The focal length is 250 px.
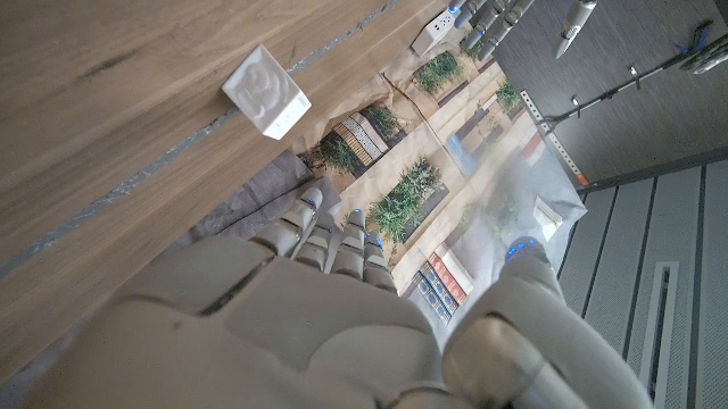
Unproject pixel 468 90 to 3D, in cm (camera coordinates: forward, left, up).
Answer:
(81.4, -31.9, 36.4)

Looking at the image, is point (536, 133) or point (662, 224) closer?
point (536, 133)

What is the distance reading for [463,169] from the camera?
2.369ft

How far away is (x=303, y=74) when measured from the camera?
1.118 feet

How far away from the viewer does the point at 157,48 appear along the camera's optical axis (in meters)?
0.156

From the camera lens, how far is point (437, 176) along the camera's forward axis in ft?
2.244

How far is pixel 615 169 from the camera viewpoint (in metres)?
1.747

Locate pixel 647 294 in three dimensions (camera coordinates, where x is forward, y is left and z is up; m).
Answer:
(1.246, -1.366, -0.369)

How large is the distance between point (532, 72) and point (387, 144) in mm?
1614

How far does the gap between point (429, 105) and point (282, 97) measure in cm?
58.4

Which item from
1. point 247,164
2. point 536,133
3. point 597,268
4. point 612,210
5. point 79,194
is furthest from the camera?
point 612,210

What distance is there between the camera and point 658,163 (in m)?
1.594

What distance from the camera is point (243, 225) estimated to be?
0.499 meters

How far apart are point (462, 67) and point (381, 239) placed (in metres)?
0.612

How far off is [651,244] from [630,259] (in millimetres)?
119

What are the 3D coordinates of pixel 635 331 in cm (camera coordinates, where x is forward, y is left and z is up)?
(118.9, -124.6, -50.9)

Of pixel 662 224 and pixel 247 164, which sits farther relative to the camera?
pixel 662 224

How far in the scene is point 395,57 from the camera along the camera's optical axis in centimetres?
70.4

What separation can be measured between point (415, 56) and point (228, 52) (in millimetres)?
681

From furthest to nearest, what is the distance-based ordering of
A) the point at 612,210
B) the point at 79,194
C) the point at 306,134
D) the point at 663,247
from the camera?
the point at 612,210, the point at 663,247, the point at 306,134, the point at 79,194

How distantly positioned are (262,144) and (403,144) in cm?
36.5

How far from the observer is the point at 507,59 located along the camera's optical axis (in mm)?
1705

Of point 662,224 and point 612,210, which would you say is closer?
point 662,224
